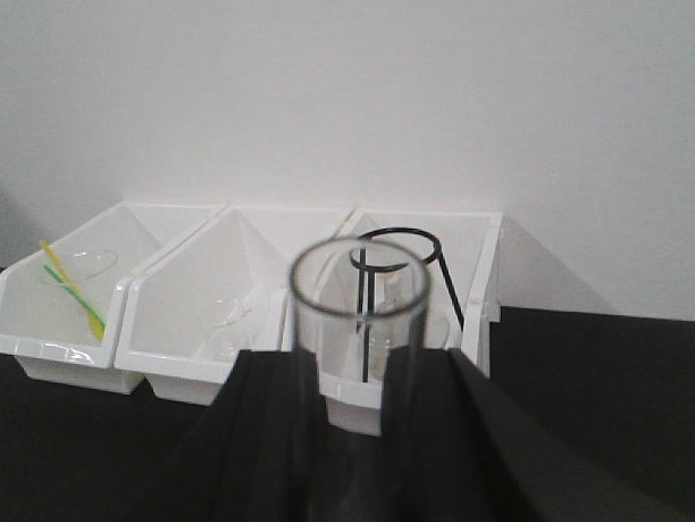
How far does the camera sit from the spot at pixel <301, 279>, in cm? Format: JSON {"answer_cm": 11.3}
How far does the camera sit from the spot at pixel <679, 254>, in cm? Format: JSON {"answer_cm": 53.3}
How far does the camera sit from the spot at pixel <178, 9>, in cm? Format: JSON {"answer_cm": 57.4}
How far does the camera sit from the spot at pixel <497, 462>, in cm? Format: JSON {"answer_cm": 7.8}
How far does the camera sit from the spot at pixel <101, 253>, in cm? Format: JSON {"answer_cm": 65.9}
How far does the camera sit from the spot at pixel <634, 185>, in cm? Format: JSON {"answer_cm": 51.7}
